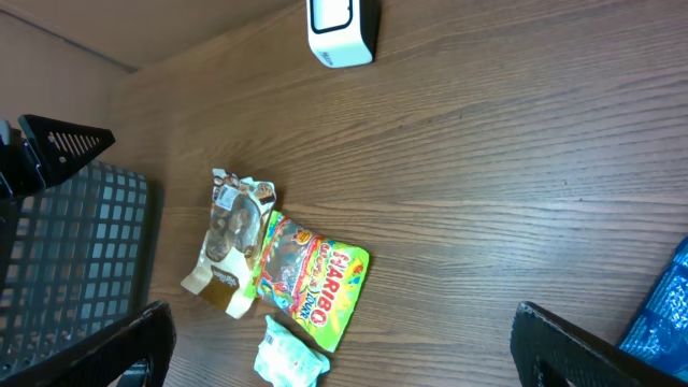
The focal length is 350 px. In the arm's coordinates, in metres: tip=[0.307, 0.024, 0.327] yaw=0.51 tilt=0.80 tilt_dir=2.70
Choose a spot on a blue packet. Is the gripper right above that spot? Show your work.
Blue packet: at (656, 338)
Spot straight below the gripper: (502, 276)
Error right in the picture ≈ 0.117 m
Error up in the picture ≈ -0.046 m
Picture right, in the arm's axes = (cos(yaw), sin(yaw)) = (cos(0.51), sin(0.51)) = (0.873, 0.488)
Picture up, in the arm's axes = (-sin(yaw), cos(yaw)) = (-0.488, 0.873)
Move = error right × picture right + error up × picture up = 0.117 × (0.873, 0.488) + (-0.046) × (-0.488, 0.873) = (0.125, 0.017) m
New position = tip + move = (0.307, 0.024) + (0.125, 0.017) = (0.432, 0.041) m
Length of the move = √(0.125² + 0.017²) = 0.126 m
Lined up (within 0.02 m)? 0.126 ≥ 0.02, so no
